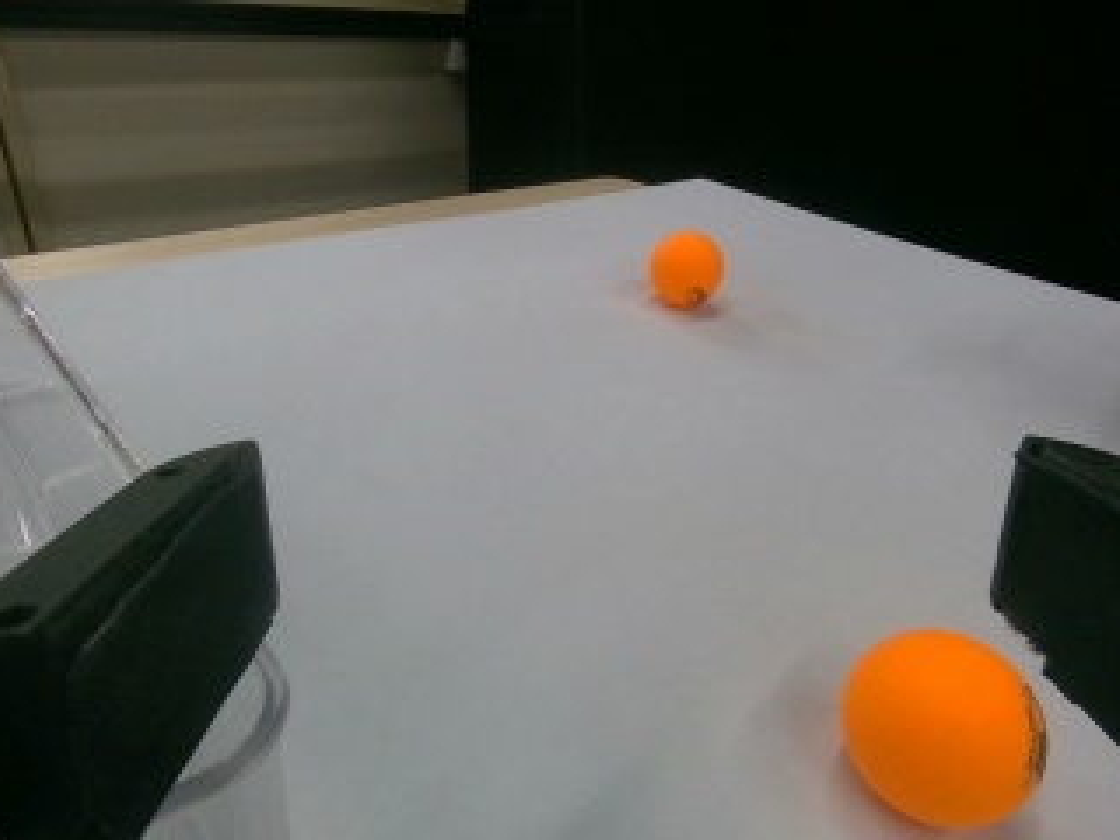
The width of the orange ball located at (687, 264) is 3.7 cm.
